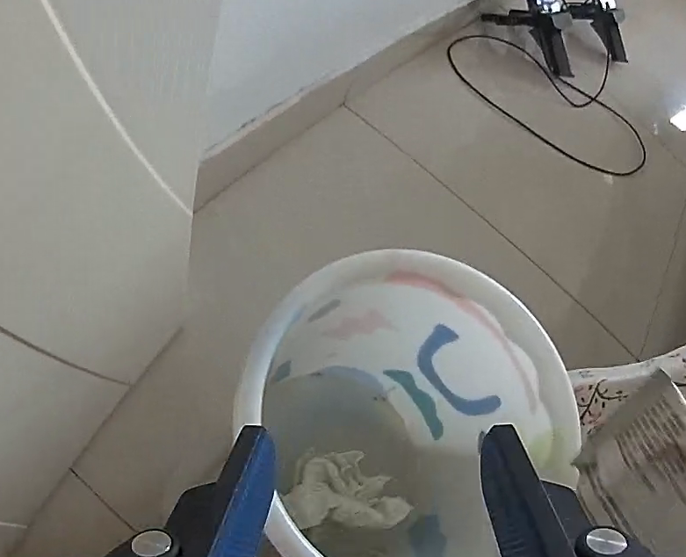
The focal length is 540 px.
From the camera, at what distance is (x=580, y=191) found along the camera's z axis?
2.907 ft

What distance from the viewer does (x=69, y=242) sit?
25.0 cm

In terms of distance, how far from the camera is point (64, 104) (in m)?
0.179

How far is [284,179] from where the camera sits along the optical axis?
70.8 centimetres

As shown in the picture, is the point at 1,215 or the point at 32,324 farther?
the point at 32,324

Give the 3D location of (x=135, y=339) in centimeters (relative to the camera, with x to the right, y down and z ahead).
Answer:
(-18.1, 5.1, 44.4)

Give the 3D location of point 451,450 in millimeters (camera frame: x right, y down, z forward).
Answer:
(81, 129, 387)

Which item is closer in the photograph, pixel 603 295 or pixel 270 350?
pixel 270 350

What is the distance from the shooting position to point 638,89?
1.161 meters

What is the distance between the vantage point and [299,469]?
39.4 centimetres

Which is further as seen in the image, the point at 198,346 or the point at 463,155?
the point at 463,155

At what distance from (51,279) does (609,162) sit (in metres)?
1.002

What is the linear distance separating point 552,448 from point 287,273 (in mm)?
418

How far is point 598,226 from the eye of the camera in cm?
86.1

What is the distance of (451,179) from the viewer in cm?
79.9

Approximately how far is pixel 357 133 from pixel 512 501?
74.1cm

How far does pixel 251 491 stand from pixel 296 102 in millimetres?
624

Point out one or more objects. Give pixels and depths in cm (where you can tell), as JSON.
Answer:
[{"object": "tiled floor", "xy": [423, 183], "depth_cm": 77.9}, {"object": "bin", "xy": [299, 555], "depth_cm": 21.4}, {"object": "printed wrapper", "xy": [653, 446]}, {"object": "crumpled paper", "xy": [348, 488]}]
